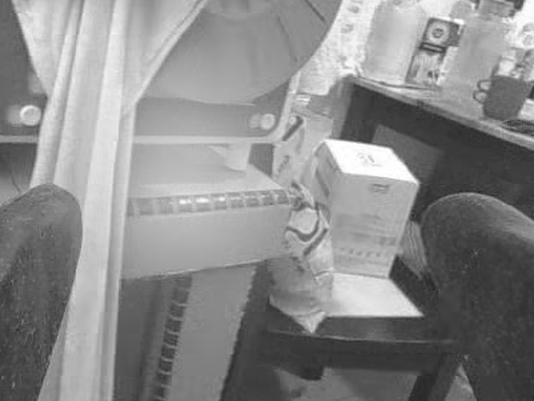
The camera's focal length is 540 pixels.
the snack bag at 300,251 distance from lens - 0.842 m
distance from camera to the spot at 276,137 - 0.548 m
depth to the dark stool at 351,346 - 0.846 m
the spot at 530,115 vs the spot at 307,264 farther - The spot at 530,115
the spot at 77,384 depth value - 0.413 m
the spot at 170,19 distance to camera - 0.359 m
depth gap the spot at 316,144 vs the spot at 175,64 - 0.603 m
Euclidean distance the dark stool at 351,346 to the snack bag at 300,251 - 0.162 m
